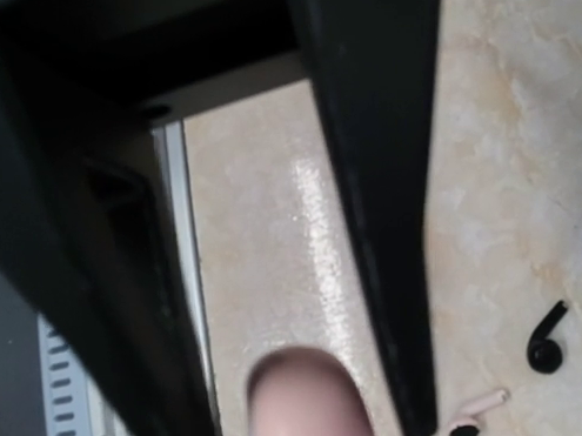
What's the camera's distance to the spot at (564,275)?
0.254 m

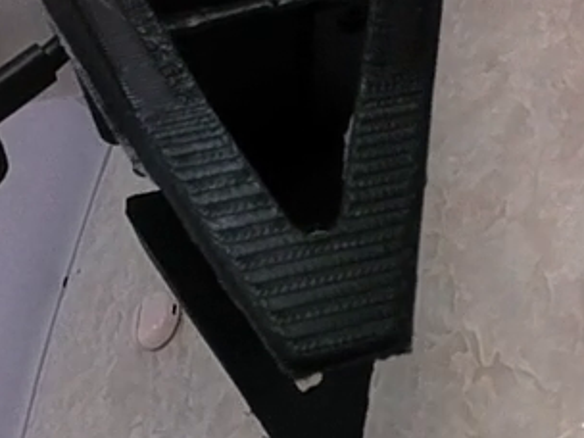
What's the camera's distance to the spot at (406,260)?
0.090 m

